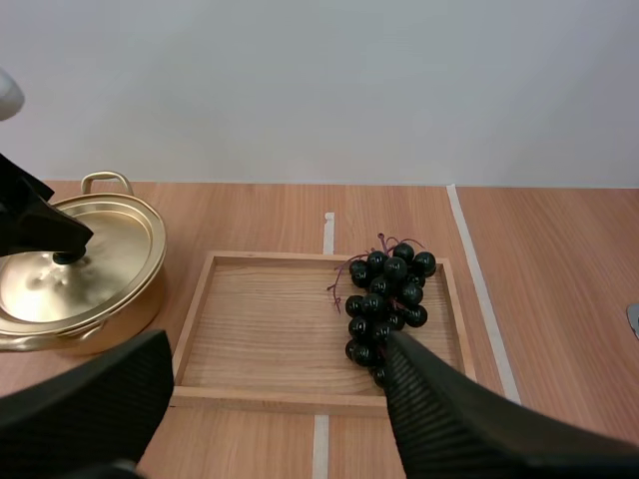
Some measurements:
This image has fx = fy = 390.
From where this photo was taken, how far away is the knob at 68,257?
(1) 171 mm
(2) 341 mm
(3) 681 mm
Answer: 2
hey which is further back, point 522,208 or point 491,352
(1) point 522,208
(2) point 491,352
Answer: 1
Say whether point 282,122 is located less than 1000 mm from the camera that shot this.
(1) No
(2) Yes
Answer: 2
